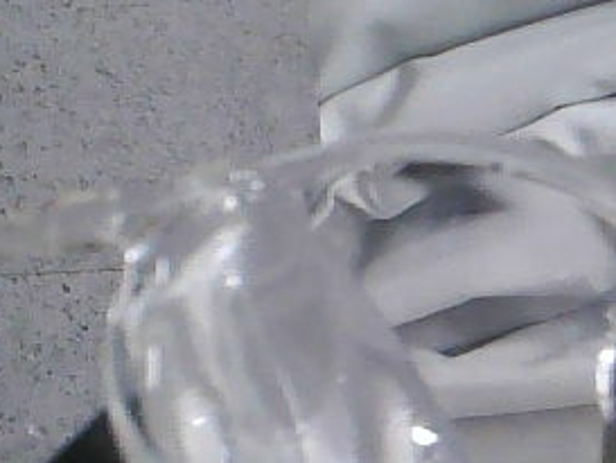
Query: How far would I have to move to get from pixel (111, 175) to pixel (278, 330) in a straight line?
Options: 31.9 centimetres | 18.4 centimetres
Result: 31.9 centimetres
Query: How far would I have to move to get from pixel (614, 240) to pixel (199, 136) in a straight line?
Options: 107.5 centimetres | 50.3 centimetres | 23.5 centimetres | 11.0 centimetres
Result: 23.5 centimetres
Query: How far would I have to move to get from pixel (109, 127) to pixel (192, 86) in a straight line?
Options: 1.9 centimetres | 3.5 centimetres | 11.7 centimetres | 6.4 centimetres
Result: 6.4 centimetres
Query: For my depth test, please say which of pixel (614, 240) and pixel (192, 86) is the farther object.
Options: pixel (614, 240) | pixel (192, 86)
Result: pixel (192, 86)
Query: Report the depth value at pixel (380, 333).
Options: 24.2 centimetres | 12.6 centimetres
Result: 12.6 centimetres
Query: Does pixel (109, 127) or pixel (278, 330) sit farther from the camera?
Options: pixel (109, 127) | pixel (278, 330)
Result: pixel (109, 127)
